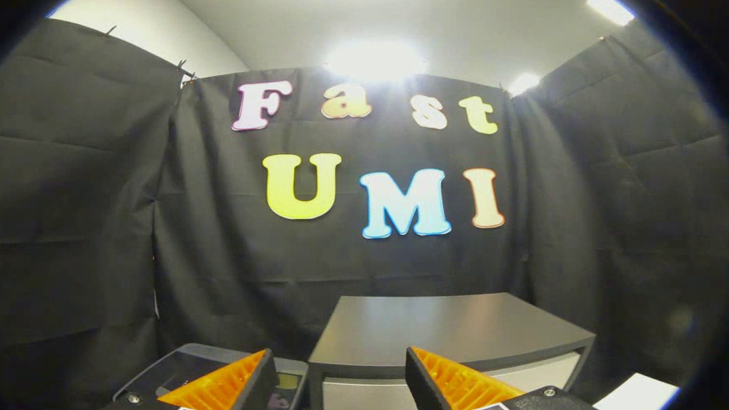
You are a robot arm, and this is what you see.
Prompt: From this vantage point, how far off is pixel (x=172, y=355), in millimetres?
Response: 445

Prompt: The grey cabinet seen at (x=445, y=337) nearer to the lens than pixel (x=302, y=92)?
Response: Yes

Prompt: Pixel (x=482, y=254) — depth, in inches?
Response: 40.2

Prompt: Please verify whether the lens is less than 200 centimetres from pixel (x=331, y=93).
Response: Yes

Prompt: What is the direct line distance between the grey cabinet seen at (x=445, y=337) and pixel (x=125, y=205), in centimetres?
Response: 111.3

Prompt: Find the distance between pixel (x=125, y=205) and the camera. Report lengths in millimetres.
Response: 736

